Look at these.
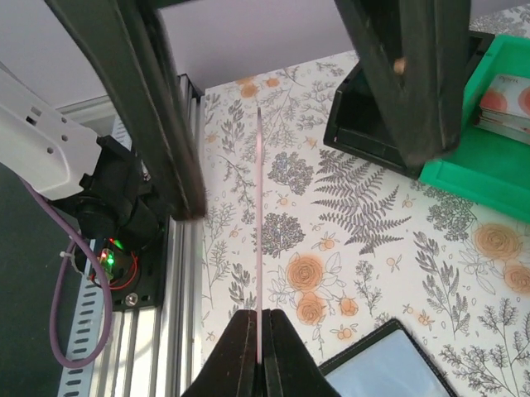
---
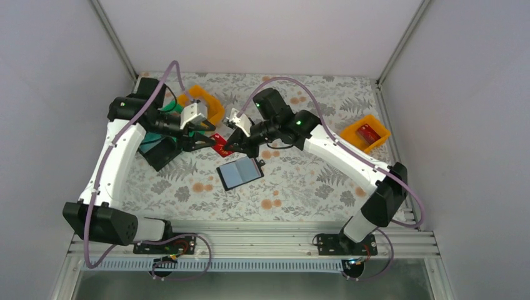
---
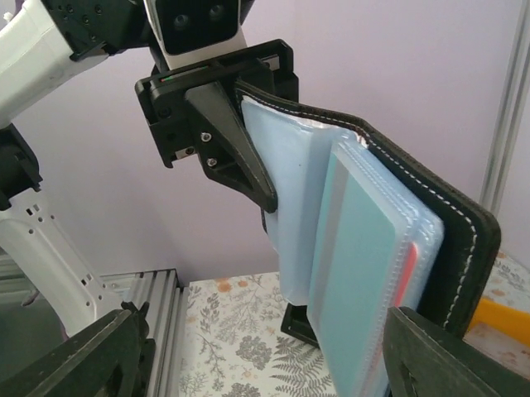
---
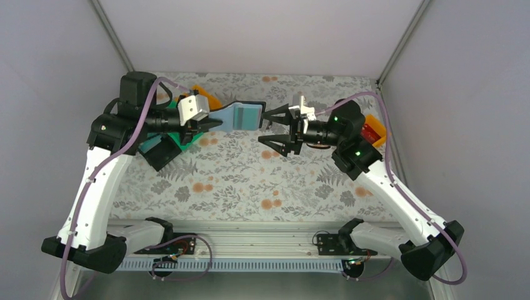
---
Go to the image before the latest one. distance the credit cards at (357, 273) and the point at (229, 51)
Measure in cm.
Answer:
approx 15.9 cm
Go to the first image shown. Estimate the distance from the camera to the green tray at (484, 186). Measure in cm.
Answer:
34.8 cm or so.
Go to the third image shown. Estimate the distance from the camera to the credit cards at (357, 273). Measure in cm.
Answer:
It's about 12.5 cm away.
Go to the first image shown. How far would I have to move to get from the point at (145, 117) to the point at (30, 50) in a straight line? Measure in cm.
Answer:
~65.2 cm
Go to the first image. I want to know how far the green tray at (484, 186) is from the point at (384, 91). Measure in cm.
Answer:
Just about 31.7 cm.
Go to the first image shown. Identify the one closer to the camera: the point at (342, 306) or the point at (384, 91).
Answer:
The closer one is the point at (384, 91).
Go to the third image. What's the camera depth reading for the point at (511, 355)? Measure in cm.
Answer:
About 50.5 cm.
